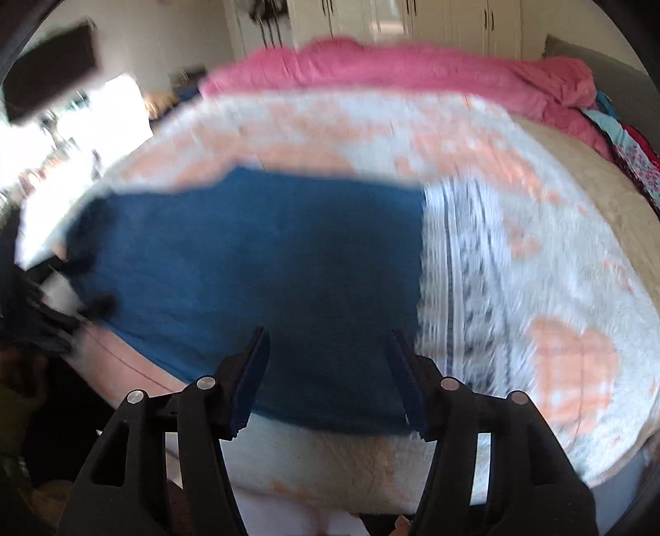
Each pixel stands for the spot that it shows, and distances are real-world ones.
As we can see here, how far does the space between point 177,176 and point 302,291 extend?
1.003 ft

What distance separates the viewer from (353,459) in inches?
4.02

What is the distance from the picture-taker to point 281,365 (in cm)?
13.1

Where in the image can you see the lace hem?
[458,280]

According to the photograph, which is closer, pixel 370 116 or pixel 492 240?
pixel 492 240

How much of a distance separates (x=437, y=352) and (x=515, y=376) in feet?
0.164

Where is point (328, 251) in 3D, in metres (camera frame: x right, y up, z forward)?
(0.001, 0.014, 0.180)

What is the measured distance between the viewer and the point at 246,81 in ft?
2.065

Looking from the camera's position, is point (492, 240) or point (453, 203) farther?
point (453, 203)

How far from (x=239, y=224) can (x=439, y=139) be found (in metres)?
0.298

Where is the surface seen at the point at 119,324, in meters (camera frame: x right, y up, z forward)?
(-0.177, -0.046, 0.157)

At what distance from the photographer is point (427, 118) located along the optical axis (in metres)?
0.373

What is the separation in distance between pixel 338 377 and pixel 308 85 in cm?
80.8

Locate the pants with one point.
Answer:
(256, 264)

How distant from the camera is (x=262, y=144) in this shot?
341mm

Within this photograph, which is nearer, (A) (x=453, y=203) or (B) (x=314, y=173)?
(A) (x=453, y=203)

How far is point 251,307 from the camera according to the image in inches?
6.15

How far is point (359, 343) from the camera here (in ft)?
0.441

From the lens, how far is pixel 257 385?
89 millimetres
